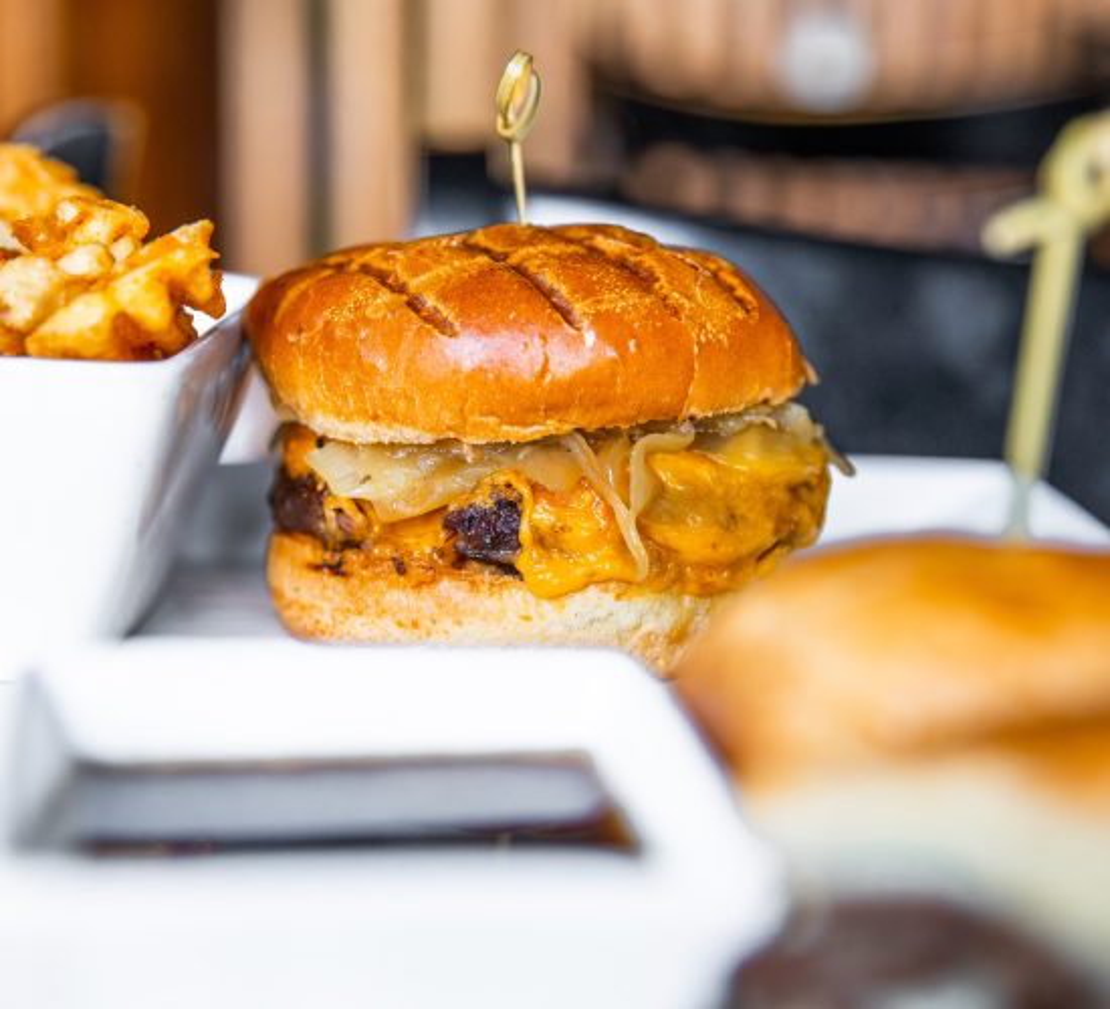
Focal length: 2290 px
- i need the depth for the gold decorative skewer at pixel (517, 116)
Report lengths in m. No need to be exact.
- 0.44 m
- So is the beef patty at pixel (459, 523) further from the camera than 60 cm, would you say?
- no
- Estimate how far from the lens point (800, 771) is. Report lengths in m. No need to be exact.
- 0.22 m
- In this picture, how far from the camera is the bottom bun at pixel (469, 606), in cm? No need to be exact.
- 43 cm
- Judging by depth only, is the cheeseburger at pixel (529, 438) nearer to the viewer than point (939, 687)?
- no
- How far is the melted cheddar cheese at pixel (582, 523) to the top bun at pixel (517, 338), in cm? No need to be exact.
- 4 cm
